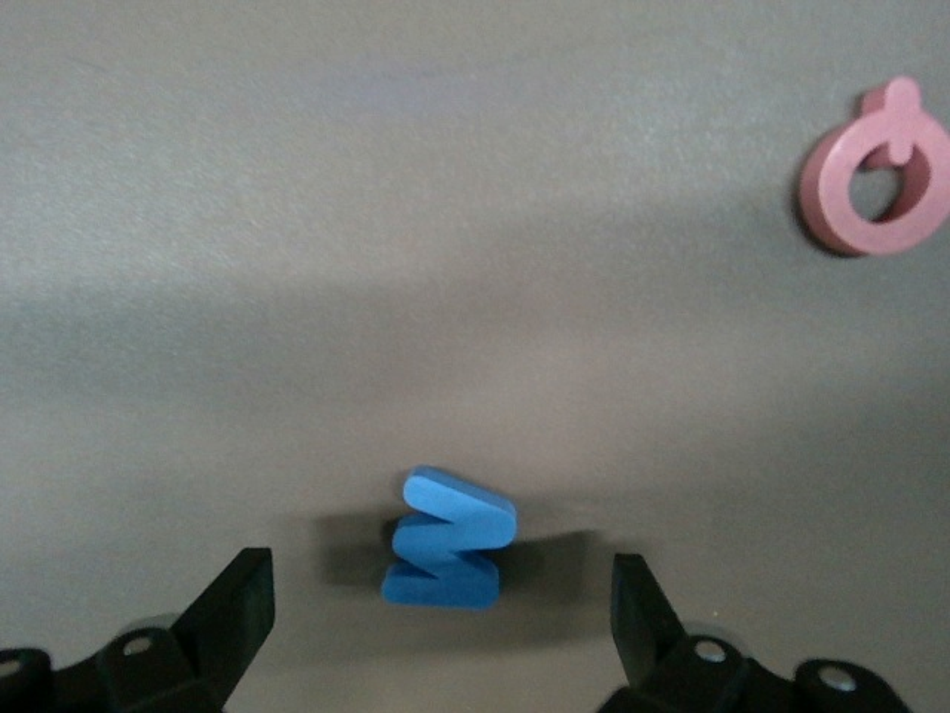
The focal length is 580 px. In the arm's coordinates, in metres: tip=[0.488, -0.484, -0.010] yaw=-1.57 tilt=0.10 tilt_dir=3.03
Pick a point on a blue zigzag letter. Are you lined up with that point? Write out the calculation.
Blue zigzag letter: pixel (466, 519)
Going straight down, the gripper lands at: (443, 580)
Offset right in the picture ≈ 0.007 m
Offset up in the picture ≈ 0.024 m
Picture right, in the arm's axes = (cos(yaw), sin(yaw)) = (cos(-1.57), sin(-1.57)) = (0.001, -1.000)
Picture up, in the arm's axes = (-sin(yaw), cos(yaw)) = (1.000, 0.001)
Move = offset right × picture right + offset up × picture up = 0.007 × (0.001, -1.000) + 0.024 × (1.000, 0.001) = (0.024, -0.007) m
New position = tip + move = (0.488, -0.484) + (0.024, -0.007) = (0.512, -0.491) m
Distance to move = √(0.024² + (-0.007)²) = 0.025 m
Lined up (within 0.02 m)? 0.025 ≥ 0.02, so no
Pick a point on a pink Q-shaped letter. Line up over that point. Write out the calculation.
Pink Q-shaped letter: pixel (895, 134)
Going straight down, the gripper lands at: (443, 580)
Offset right in the picture ≈ 0.108 m
Offset up in the picture ≈ 0.118 m
Picture right, in the arm's axes = (cos(yaw), sin(yaw)) = (cos(-1.57), sin(-1.57)) = (0.001, -1.000)
Picture up, in the arm's axes = (-sin(yaw), cos(yaw)) = (1.000, 0.001)
Move = offset right × picture right + offset up × picture up = 0.108 × (0.001, -1.000) + 0.118 × (1.000, 0.001) = (0.118, -0.108) m
New position = tip + move = (0.488, -0.484) + (0.118, -0.108) = (0.606, -0.592) m
Distance to move = √(0.118² + (-0.108)²) = 0.160 m
Lined up before the move (within 0.02 m)? 0.160 ≥ 0.02, so no
